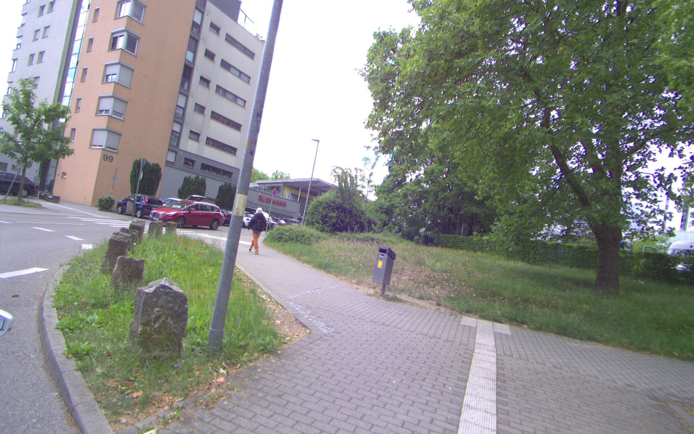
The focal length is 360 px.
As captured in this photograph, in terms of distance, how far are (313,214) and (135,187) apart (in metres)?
15.0

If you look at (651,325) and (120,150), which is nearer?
(651,325)

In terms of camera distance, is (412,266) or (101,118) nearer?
(412,266)

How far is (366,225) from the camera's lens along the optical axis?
24.4 meters

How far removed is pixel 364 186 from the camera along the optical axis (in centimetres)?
2779

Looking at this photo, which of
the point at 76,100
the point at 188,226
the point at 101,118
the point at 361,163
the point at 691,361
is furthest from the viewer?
the point at 76,100

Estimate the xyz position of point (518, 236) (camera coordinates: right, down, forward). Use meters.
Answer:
(6.21, 0.34, 13.00)

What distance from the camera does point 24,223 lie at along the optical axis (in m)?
13.1

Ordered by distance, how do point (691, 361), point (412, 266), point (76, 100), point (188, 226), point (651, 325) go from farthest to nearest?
point (76, 100) > point (188, 226) > point (412, 266) > point (651, 325) > point (691, 361)

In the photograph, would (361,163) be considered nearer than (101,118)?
Yes

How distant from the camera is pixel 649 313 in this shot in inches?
342

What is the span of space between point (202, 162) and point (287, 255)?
2771cm

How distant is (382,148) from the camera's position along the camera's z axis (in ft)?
30.1

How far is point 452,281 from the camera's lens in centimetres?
1091

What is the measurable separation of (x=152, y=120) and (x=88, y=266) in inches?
1203

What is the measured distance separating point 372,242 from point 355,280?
10.3 metres

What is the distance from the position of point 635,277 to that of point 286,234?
17405mm

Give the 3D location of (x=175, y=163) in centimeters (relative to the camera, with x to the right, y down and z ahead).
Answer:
(-1699, -597, 3508)

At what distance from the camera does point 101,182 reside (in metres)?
29.6

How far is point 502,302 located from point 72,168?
37.2 metres

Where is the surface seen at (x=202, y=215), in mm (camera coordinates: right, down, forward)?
(-9063, -706, 22195)

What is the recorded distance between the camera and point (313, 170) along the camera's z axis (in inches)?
891

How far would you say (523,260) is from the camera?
22524 mm
